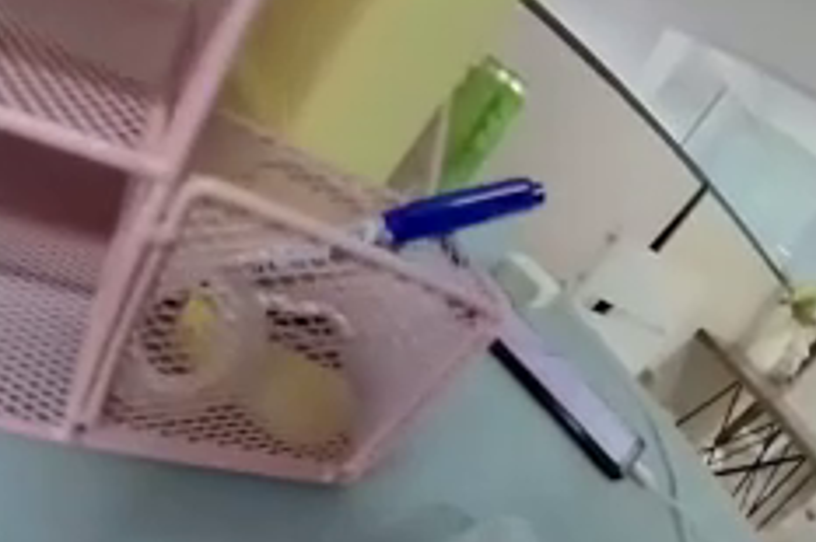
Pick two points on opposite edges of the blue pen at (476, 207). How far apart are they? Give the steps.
Physical size ≈ 5.3 cm
Endpoints: (379, 231), (546, 190)
Size in the image = sqrt((546 - 379)^2 + (231 - 190)^2) = 172 px
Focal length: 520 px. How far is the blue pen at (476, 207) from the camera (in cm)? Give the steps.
Distance = focal length * physical size / size in the image = 520 * 5.3 / 172 = 16.0 cm
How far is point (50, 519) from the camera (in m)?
0.12
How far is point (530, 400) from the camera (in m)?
0.31
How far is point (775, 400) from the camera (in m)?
1.24
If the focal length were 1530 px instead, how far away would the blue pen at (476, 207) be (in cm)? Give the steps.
Distance = focal length * physical size / size in the image = 1530 * 5.3 / 172 = 47.1 cm
